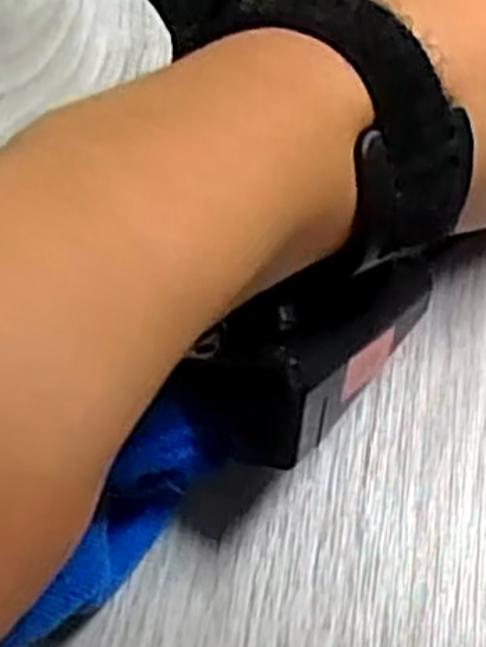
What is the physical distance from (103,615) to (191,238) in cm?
13.4

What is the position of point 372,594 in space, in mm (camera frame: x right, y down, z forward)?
(34, 70, 260)

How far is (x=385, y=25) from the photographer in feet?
0.662

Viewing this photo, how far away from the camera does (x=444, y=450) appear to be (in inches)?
10.91

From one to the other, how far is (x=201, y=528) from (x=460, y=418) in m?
0.078

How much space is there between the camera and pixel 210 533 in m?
0.270

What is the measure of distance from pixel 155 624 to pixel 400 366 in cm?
9.7

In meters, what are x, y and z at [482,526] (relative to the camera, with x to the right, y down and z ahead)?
(0.064, 0.055, 0.266)

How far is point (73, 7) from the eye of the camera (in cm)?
36.7

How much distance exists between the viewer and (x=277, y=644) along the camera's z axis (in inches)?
10.02

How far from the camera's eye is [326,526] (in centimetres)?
26.9

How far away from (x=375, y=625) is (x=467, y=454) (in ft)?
0.177

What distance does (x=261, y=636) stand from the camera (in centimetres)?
25.5

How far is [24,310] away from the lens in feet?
0.490

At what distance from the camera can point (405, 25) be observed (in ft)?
0.673

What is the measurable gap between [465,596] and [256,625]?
0.054 meters

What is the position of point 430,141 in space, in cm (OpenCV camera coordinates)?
(3.8, -3.7, 20.3)
